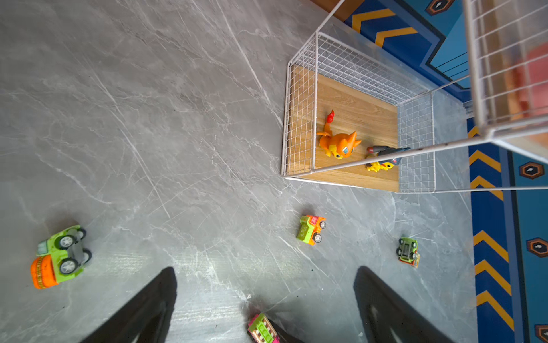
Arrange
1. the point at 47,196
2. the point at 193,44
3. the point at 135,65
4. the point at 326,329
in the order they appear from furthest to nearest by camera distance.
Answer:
1. the point at 326,329
2. the point at 193,44
3. the point at 135,65
4. the point at 47,196

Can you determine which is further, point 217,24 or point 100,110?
point 217,24

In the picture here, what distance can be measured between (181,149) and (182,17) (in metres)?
0.185

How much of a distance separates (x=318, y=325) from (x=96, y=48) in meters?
0.497

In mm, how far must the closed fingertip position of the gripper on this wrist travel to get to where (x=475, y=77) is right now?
164

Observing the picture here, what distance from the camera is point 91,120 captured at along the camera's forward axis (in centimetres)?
22.7

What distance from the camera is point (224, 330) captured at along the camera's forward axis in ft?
0.869

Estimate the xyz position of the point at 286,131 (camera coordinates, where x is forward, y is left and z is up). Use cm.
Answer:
(33.0, -3.4, 5.9)

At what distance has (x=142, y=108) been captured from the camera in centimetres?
25.0

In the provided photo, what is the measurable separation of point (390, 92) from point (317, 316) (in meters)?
0.482

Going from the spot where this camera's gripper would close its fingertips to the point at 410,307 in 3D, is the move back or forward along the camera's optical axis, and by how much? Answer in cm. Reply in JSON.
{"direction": "back", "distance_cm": 2.7}

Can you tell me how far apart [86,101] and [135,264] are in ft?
0.624

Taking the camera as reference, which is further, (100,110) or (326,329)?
(326,329)

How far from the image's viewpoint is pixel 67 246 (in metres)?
0.188

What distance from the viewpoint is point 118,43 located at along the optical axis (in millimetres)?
246

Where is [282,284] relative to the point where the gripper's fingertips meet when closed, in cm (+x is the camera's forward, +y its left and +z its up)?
(21.3, -2.5, -12.3)

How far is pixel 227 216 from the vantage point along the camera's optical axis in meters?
0.281

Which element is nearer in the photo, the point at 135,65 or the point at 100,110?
the point at 100,110

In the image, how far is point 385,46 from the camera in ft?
1.665

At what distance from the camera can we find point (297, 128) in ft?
1.091

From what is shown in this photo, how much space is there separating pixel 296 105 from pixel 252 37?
13.2 centimetres

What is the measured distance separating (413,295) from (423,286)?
0.045 m

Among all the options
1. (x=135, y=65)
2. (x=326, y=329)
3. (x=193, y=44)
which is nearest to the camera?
(x=135, y=65)

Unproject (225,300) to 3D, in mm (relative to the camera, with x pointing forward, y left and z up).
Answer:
(269, 58, -174)

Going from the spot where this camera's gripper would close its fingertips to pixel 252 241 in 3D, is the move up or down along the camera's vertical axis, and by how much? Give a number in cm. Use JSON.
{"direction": "down", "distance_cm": 5.3}

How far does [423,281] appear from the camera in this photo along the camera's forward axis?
45.7 centimetres

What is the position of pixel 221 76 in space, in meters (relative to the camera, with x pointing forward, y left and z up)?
(0.298, 0.071, 0.133)
